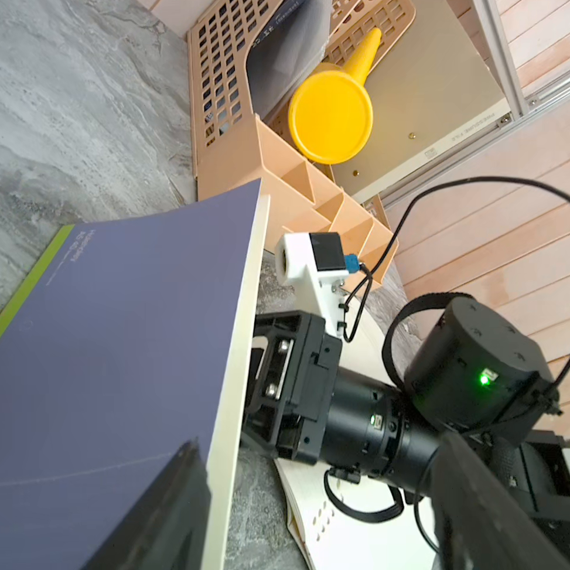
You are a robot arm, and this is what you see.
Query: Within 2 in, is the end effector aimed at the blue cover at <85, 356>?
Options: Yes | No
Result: No
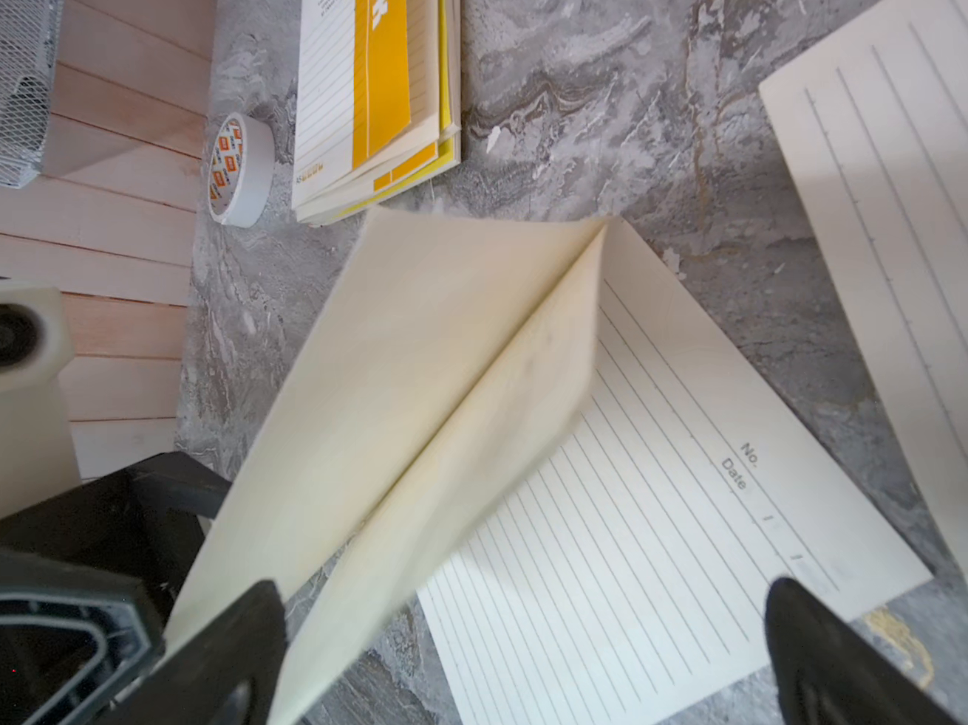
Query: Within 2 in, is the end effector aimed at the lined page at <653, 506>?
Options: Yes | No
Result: No
